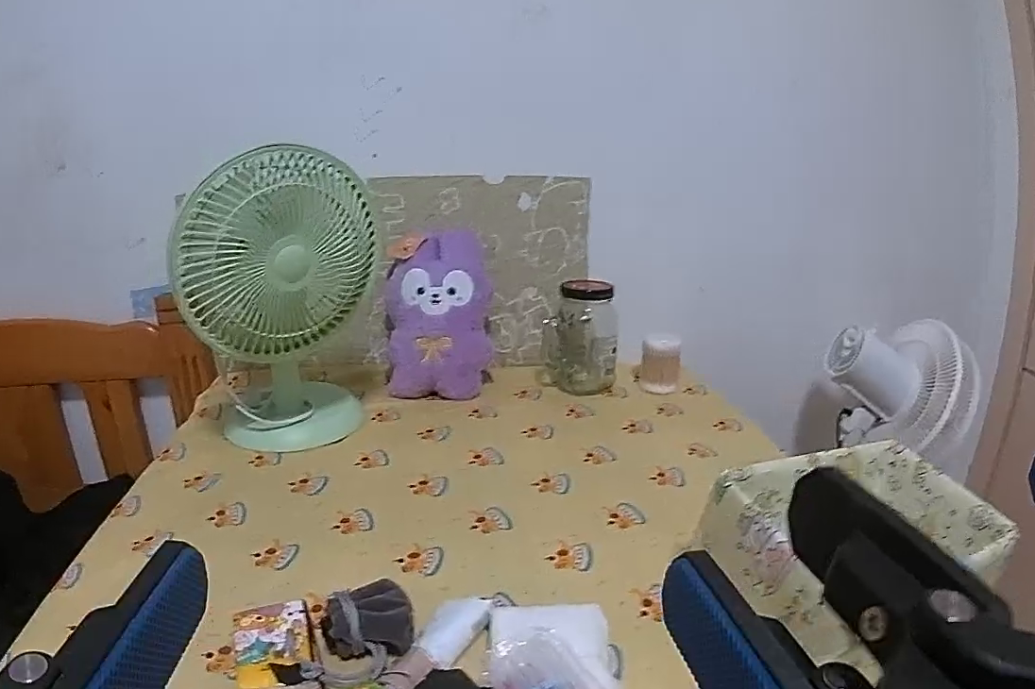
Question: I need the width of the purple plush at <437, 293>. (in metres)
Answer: 0.128 m

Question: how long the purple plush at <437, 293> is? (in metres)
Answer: 0.224 m

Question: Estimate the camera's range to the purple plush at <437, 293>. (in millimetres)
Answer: 742 mm

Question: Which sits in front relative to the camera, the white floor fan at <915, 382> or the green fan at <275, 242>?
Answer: The green fan

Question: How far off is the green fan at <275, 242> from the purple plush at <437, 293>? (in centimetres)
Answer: 27.1 cm

